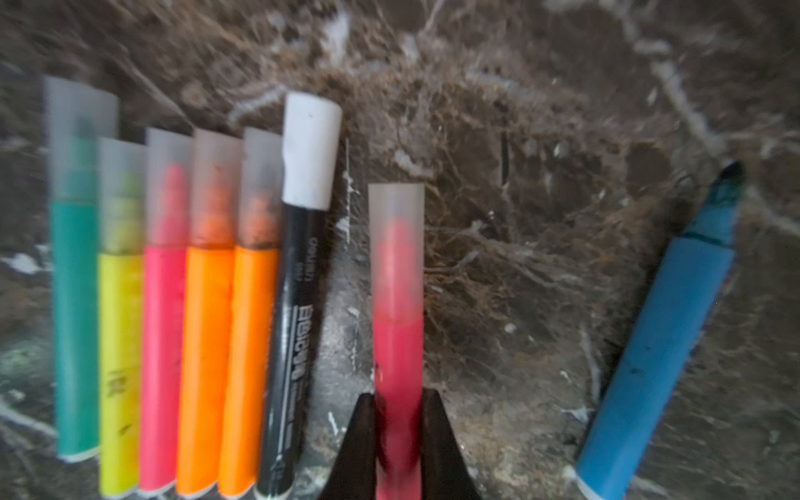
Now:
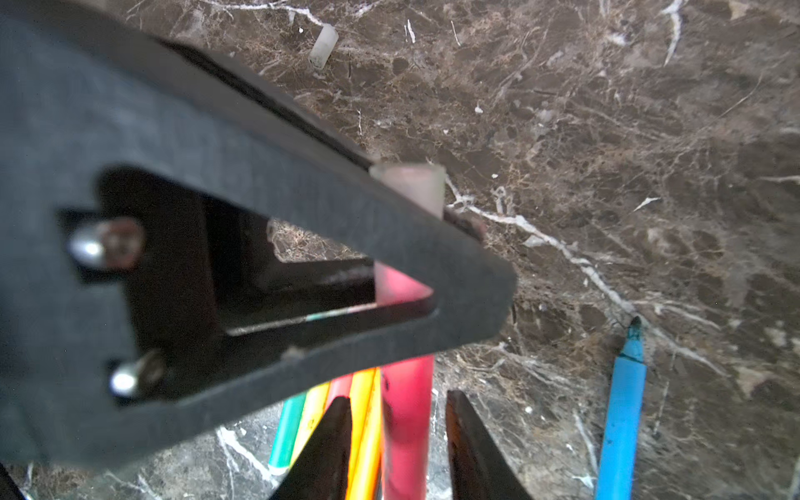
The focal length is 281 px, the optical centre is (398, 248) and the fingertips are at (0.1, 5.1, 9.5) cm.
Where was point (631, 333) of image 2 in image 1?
[722, 194]
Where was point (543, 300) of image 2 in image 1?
[564, 135]
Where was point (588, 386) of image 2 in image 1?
[613, 286]
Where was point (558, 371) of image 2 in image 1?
[568, 266]
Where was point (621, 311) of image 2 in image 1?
[702, 154]
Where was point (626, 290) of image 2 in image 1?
[724, 112]
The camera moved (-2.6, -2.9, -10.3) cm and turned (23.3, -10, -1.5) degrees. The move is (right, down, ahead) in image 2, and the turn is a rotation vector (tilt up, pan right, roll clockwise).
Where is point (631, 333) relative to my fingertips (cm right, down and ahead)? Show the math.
Same point in image 1: (722, 194)
Lens distortion: small
Corrected for the turn = (722, 194) rotated by (-23.3, 10, 1.5) degrees = (871, 323)
Shift in x = 871 - 631 = 240 px
Pixels from centre = 871 - 398 = 473 px
Depth = (focal length × move right - pixels from centre × move ahead) / shift = (281 × (-2.6) - 473 × (-10.3)) / 240 = (-730.6 - (-4871.9)) / 240 = 4141.3 / 240 = 17.3 cm
Right of the camera ≈ 14.5 cm
Down from the camera ≈ 4.8 cm
From the fingertips = (right, down, depth) - fingertips = (14.5, 4.8, 17.3) - (0.1, 5.1, 9.5) = (14.4, -0.3, 7.8) cm
Between the fingers? no
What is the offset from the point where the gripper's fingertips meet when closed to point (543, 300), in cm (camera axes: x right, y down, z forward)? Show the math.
Same point in image 1: (564, 135)
Lens distortion: small
Corrected for the turn = (564, 135) rotated by (-23.3, 10, 1.5) degrees = (624, 254)
Shift in x = 624 - 543 = 81 px
Pixels from centre = 624 - 398 = 226 px
Depth = (focal length × move right - pixels from centre × move ahead) / shift = (281 × (-2.6) - 226 × (-10.3)) / 81 = (-730.6 - (-2327.8)) / 81 = 1597.2 / 81 = 19.7 cm
Right of the camera ≈ 10.2 cm
Down from the camera ≈ 3.4 cm
From the fingertips = (right, down, depth) - fingertips = (10.2, 3.4, 19.7) - (0.1, 5.1, 9.5) = (10.1, -1.7, 10.2) cm
Between the fingers? no
